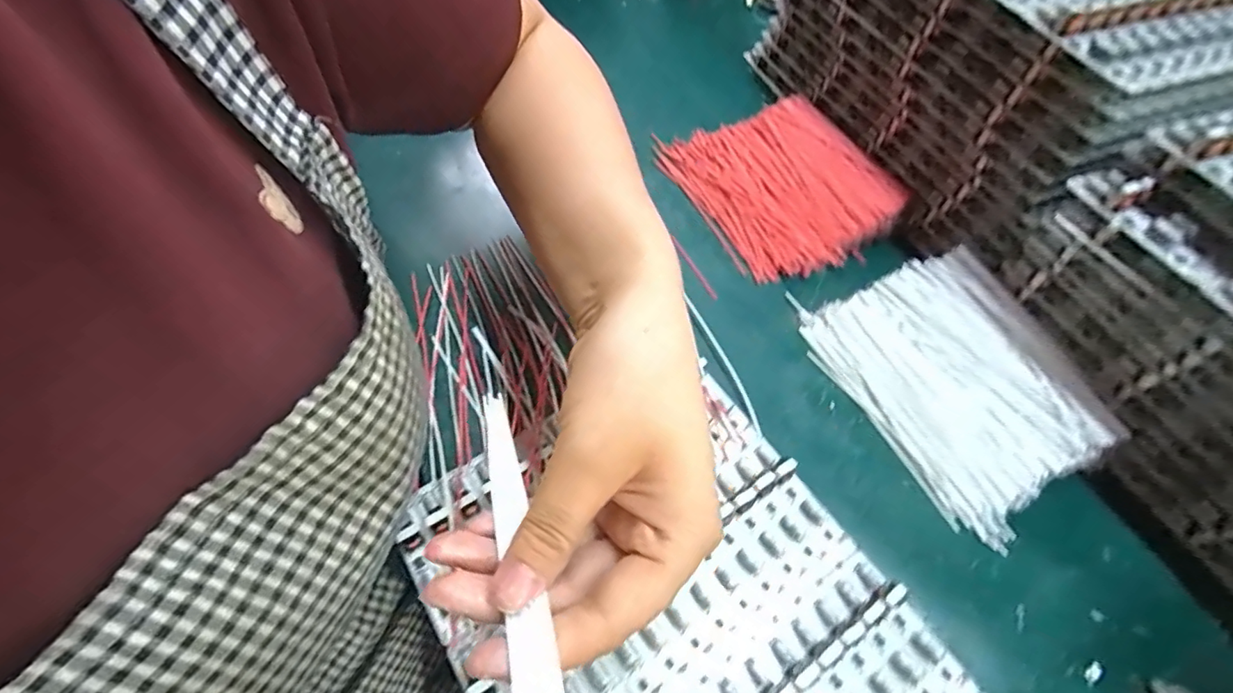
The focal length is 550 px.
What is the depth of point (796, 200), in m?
0.42
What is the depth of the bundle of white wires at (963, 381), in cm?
33.2
